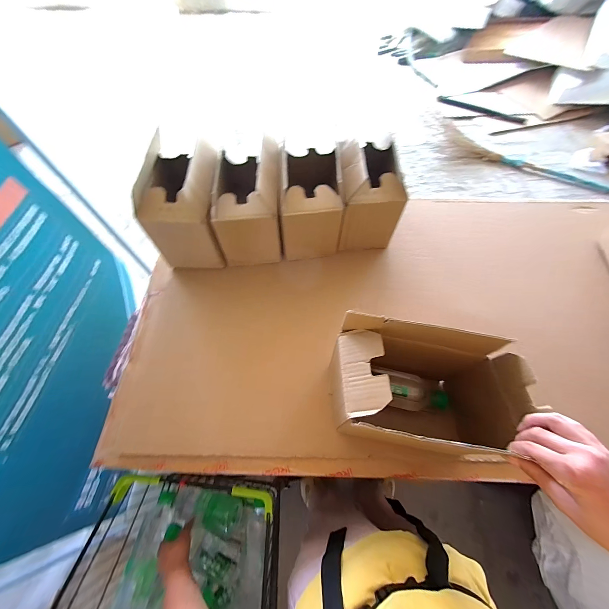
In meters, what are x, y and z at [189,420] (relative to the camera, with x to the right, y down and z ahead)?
(-0.258, 0.260, 0.580)

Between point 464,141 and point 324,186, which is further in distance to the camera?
point 464,141

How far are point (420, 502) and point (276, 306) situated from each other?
3.295ft

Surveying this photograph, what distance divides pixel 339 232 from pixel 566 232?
601 millimetres

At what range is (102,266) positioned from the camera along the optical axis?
2.538 feet

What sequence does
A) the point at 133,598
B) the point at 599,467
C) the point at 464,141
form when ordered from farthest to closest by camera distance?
the point at 464,141, the point at 133,598, the point at 599,467

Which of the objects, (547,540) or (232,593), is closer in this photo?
(232,593)

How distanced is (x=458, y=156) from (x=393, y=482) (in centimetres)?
223.8

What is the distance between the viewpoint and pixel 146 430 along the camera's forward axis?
20.36 inches

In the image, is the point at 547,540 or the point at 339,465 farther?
the point at 547,540

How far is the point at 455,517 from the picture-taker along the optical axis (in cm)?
103.4

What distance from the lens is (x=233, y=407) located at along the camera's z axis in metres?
0.648

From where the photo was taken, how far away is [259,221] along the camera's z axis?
20.76 inches

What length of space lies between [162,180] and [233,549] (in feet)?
2.997

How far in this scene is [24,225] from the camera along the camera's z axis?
22.06 inches

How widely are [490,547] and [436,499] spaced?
0.254 meters

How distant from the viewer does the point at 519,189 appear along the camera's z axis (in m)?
1.808

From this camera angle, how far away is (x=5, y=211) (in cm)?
52.4

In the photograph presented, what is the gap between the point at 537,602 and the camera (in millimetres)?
915

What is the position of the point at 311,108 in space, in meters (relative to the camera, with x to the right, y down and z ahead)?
(0.052, -1.455, 1.924)

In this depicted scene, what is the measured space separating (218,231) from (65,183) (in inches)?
17.70

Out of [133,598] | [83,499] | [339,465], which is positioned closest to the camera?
[339,465]

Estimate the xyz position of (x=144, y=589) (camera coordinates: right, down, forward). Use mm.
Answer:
(-342, 609, 553)
